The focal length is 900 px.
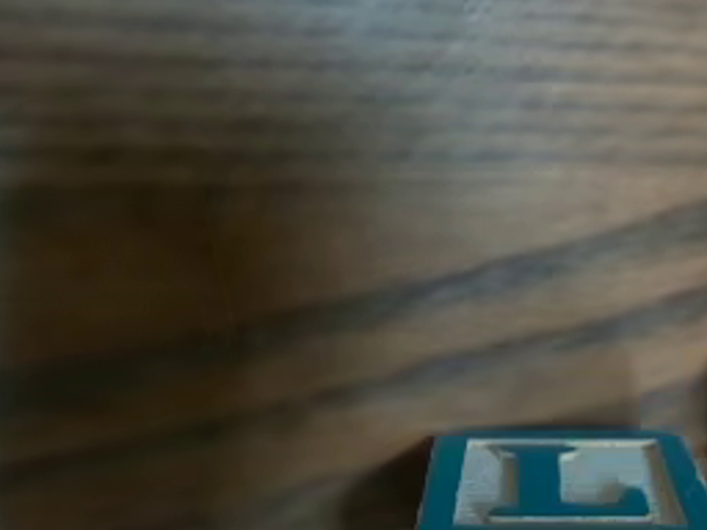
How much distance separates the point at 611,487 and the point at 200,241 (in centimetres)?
5.1

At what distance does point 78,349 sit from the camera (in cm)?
10.2

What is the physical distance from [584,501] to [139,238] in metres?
0.053

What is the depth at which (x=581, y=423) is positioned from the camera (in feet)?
0.366

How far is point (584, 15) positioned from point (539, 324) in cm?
3.7

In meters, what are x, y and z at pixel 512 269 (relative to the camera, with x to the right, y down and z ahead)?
(0.019, 0.000, 0.106)

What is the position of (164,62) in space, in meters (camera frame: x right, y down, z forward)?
(-0.018, -0.020, 0.098)

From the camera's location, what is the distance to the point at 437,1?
0.327ft

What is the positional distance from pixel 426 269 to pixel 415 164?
0.012 meters

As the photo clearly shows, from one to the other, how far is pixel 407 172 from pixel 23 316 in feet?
0.138

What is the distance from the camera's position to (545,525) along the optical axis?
0.272ft

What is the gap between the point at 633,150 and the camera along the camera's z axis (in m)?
0.106

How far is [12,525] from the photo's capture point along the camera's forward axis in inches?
4.10

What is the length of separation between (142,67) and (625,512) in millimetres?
66

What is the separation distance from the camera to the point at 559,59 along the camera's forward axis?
0.336 ft

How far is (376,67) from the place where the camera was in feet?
0.328

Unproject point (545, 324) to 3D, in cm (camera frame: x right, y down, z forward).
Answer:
(2.4, 0.7, 10.8)

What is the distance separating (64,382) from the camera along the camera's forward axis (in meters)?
0.102
